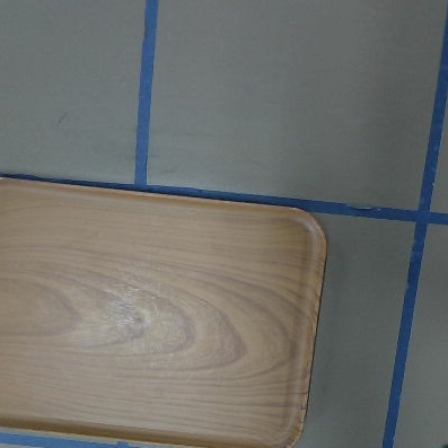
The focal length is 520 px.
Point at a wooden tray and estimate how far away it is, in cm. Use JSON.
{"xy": [126, 315], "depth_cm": 46.6}
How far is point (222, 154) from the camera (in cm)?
44.4
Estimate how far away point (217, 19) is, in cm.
42.7
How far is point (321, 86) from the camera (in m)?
0.435
